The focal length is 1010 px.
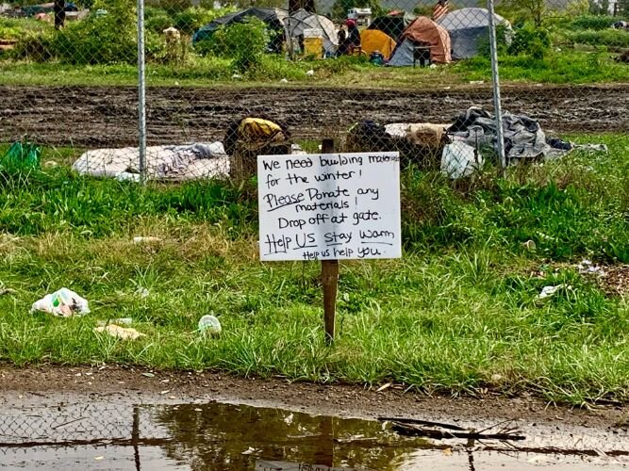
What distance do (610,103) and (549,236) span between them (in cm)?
912

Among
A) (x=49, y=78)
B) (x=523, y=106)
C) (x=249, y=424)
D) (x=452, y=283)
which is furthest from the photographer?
(x=49, y=78)

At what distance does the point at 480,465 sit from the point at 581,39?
31.4 m

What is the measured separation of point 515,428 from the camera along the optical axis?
492 cm

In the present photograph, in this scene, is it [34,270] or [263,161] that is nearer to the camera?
[263,161]

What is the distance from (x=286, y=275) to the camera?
7004mm

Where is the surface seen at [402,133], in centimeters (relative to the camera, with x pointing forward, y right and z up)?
(960, 84, 98)

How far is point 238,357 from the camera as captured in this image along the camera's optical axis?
5.59 metres

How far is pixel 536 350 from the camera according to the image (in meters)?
5.73

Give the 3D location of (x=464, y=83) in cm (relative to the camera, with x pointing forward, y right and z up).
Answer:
(1977, 294, 299)

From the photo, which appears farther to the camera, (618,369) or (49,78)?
(49,78)

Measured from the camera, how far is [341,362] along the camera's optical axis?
554 cm

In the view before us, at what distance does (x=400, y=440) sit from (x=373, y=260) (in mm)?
2625

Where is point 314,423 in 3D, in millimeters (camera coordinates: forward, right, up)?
(4941, 0, -924)

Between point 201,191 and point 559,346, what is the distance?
345 cm

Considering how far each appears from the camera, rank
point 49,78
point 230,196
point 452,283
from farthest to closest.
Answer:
point 49,78 > point 230,196 > point 452,283

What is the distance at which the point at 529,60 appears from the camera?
2156 cm

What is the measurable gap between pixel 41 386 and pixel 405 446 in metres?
2.02

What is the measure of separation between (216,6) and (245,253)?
34.2 meters

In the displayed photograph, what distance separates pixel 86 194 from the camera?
8.11m

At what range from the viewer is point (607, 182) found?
8266mm

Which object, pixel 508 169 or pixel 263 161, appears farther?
pixel 508 169

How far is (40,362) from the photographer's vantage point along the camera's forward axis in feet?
18.5
